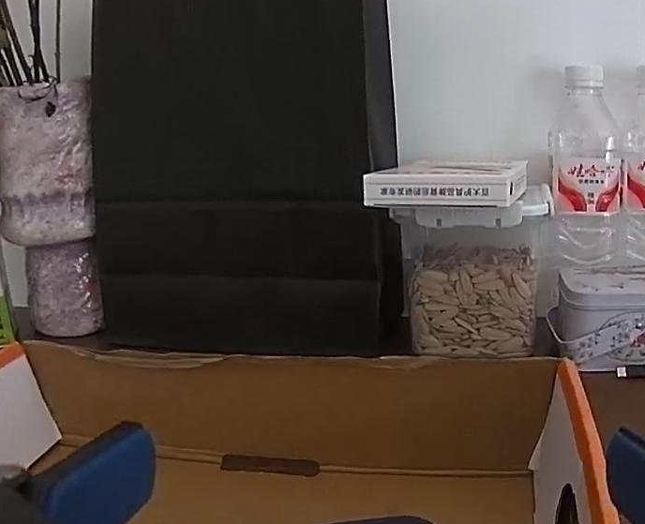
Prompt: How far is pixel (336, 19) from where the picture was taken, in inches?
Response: 19.7in

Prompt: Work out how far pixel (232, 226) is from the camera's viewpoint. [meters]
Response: 0.563m

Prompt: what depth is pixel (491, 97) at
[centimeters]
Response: 59.3cm

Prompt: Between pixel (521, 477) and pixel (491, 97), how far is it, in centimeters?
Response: 35.7cm

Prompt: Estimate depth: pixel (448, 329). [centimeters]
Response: 52.7cm

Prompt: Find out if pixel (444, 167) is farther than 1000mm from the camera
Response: no

